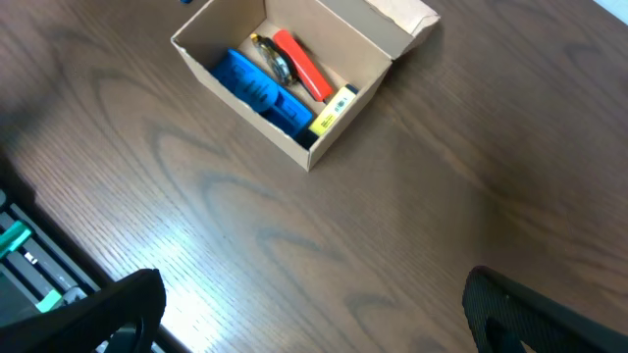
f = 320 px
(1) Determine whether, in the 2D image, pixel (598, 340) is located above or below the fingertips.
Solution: below
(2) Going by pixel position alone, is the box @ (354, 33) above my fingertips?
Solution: yes
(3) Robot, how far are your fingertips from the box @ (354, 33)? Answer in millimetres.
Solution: ~309mm
